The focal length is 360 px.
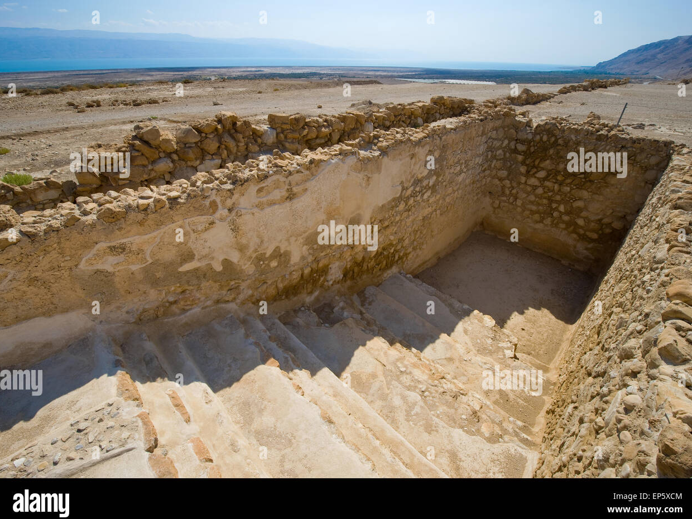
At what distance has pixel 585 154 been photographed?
6.37 m

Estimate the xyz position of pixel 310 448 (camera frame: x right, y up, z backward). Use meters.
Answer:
(-0.23, -1.19, -2.27)

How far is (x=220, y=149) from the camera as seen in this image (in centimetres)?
478

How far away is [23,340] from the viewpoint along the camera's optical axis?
2.46 meters

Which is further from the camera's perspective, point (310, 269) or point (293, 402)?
point (310, 269)

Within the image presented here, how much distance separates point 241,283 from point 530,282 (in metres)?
5.14

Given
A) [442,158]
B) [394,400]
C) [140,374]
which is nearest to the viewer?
[140,374]

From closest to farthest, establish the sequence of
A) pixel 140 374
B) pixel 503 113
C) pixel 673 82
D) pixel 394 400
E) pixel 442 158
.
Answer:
1. pixel 140 374
2. pixel 394 400
3. pixel 442 158
4. pixel 503 113
5. pixel 673 82

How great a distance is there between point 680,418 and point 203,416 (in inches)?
100

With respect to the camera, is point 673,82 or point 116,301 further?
point 673,82

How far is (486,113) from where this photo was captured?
22.1ft

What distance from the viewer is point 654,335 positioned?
2.18 meters

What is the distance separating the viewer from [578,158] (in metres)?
6.40

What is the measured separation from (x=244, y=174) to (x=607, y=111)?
421 inches

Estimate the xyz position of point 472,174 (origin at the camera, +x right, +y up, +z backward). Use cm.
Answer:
(235, 158, -673)

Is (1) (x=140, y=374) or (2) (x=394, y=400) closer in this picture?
(1) (x=140, y=374)

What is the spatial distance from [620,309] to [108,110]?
11.8 meters

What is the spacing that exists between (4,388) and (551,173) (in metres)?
7.81

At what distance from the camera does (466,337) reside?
178 inches

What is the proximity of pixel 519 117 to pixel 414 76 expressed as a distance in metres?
51.4

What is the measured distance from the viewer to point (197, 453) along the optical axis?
202 cm

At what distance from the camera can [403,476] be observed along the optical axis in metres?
2.28
